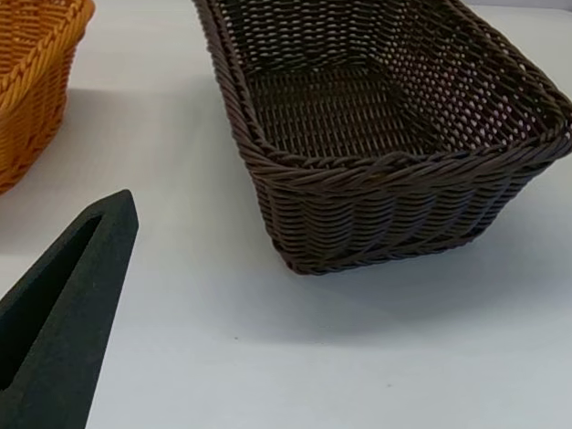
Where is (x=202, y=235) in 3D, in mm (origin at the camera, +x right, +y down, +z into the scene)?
(-52, 13, 371)

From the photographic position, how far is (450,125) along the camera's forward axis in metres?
0.413

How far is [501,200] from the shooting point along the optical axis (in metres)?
0.323

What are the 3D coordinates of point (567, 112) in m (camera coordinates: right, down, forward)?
(0.153, -0.055, 0.315)

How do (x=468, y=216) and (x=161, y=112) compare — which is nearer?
(x=468, y=216)

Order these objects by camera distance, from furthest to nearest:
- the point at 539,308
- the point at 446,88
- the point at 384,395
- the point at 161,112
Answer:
the point at 161,112 → the point at 446,88 → the point at 539,308 → the point at 384,395

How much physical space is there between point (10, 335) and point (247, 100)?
0.238 m

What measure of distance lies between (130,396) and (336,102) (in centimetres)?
29.2

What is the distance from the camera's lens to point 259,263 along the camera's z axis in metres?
0.351

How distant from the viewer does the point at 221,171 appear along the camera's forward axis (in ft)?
1.387

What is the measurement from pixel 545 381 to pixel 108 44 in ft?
1.612

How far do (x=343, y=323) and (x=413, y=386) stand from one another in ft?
0.169

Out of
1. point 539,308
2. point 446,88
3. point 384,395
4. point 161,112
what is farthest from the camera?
point 161,112

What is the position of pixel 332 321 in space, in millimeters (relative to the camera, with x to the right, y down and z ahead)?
(25, 58, 316)

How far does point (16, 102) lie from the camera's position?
36.2cm

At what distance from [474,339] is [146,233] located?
206mm

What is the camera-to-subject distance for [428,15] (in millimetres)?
446

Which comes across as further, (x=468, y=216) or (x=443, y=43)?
(x=443, y=43)

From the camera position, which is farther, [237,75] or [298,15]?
[298,15]

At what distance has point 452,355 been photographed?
299 millimetres

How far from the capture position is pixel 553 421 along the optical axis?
0.269 meters

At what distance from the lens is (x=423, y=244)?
343 mm

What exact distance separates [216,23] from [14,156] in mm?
160
